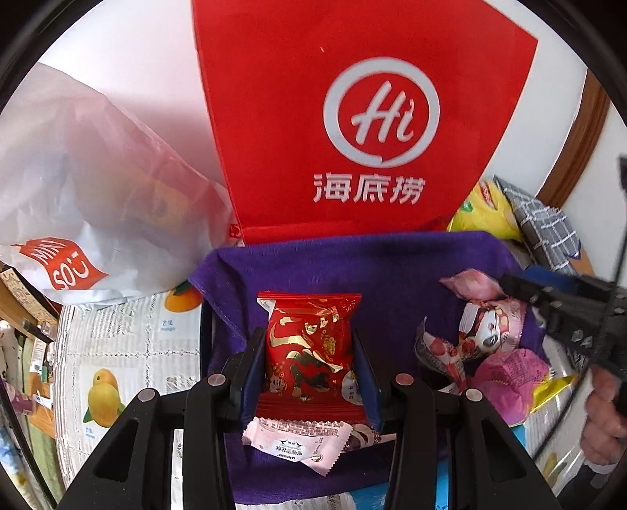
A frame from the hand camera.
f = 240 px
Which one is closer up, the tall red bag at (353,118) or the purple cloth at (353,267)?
The tall red bag.

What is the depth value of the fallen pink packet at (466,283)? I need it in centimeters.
Around 19.6 centimeters.

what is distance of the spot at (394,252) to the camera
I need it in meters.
Around 0.239 meters.

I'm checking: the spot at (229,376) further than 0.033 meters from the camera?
Yes.

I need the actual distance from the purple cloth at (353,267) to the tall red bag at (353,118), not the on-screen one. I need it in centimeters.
Around 14.4 centimeters.

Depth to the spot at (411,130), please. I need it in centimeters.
Around 13.7 centimeters.

